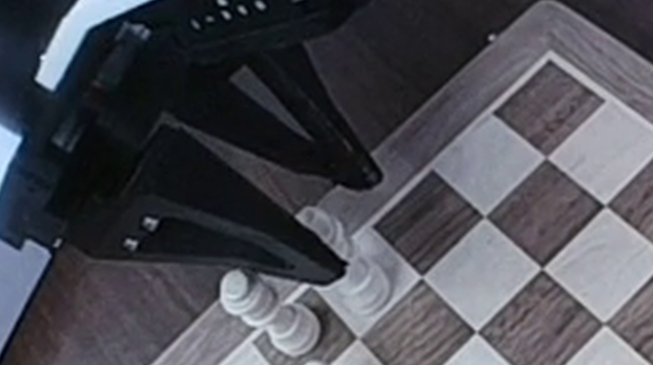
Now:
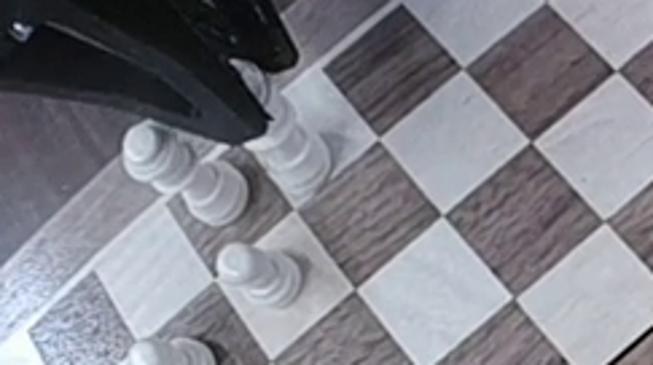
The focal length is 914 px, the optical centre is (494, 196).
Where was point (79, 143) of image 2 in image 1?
[173, 302]
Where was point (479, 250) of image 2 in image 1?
[507, 356]
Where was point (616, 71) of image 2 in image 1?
[605, 205]
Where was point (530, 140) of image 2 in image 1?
[541, 267]
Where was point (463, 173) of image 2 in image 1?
[490, 298]
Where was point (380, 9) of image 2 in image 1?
[415, 176]
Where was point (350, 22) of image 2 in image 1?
[392, 188]
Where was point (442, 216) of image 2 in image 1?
[475, 332]
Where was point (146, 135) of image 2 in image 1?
[239, 279]
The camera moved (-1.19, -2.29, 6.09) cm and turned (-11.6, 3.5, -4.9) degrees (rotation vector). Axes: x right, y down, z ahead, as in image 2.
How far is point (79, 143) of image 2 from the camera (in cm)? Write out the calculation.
In image 1: (173, 302)
Lens distortion: too large to triangulate
Depth ≈ 29.8 cm
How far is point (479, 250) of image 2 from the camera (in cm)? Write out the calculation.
In image 1: (507, 356)
Lens distortion: small
With the camera's turn undone = (507, 356) rotated by (11.6, -3.5, 4.9) degrees = (446, 168)
Disparity in y = 168 − 250 = -82 px
Pixels from centre = 168 − 196 = -28 px
Depth = (focal length × move down − pixels from centre × move ahead) ÷ disparity = (914 × (-2.29) − (-28) × 6.09) ÷ (-82) = (-2093.06 − (-170.52)) ÷ (-82) = -1922.54 ÷ (-82) = 23.4 cm
